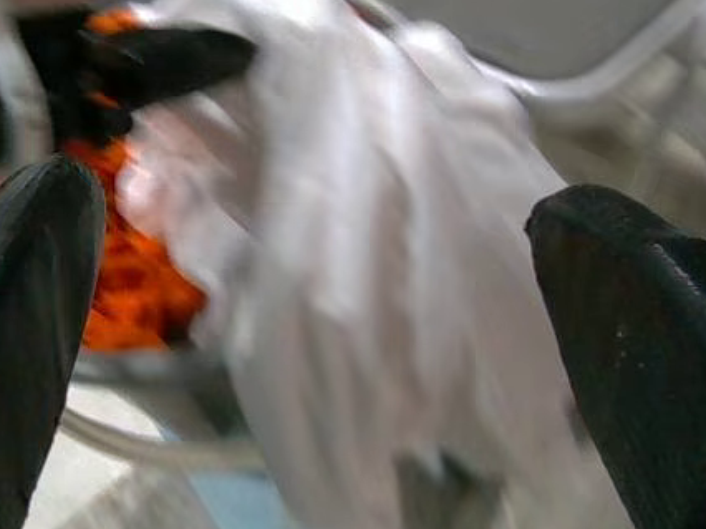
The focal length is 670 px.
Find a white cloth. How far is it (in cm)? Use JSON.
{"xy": [347, 193], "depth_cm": 30.4}
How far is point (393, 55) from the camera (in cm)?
32.0
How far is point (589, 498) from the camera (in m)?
0.758
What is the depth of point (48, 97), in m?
0.250
